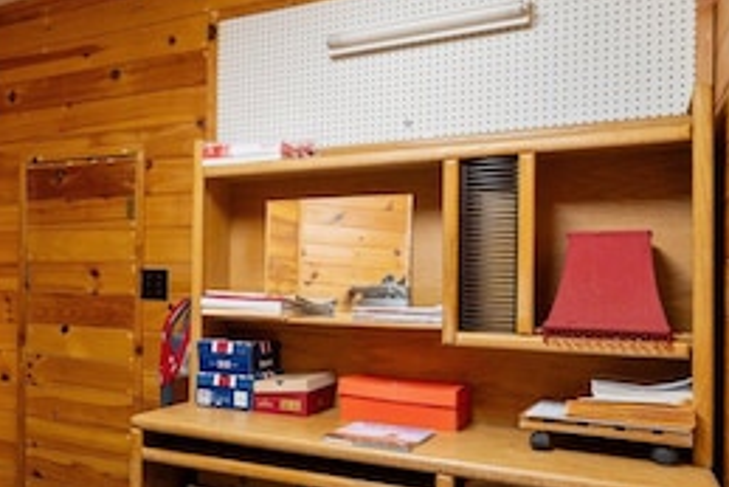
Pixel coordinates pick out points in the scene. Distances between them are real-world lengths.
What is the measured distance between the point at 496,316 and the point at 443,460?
55cm

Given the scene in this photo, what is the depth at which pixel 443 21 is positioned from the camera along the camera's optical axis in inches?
102

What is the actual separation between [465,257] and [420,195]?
0.35 metres

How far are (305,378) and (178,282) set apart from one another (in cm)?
75

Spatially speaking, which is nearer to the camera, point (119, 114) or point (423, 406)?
point (423, 406)

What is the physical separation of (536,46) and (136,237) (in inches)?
62.6

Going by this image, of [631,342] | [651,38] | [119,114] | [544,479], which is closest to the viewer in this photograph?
[544,479]

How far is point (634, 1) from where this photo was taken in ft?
8.24

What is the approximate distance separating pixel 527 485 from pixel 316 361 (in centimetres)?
99

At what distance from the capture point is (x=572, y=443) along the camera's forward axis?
2.07 meters

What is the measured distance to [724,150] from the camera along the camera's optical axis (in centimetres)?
219

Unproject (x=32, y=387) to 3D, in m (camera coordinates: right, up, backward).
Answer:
(-1.52, -0.66, -2.90)

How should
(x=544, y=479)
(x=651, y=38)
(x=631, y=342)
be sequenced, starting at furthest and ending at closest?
(x=651, y=38) → (x=631, y=342) → (x=544, y=479)

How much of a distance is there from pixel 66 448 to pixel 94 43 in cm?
183

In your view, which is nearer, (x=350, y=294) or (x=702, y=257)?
(x=702, y=257)

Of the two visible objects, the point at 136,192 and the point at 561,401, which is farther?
the point at 136,192

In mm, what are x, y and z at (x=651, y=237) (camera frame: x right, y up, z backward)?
(739, -6, -2299)

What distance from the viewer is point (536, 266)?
2370 mm

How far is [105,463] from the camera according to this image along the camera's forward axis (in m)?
2.79

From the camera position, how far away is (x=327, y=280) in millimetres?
2584

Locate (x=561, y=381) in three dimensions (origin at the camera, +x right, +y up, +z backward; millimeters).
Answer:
(552, -438, -2381)

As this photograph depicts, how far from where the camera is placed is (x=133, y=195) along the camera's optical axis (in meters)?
2.88

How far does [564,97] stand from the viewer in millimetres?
2515
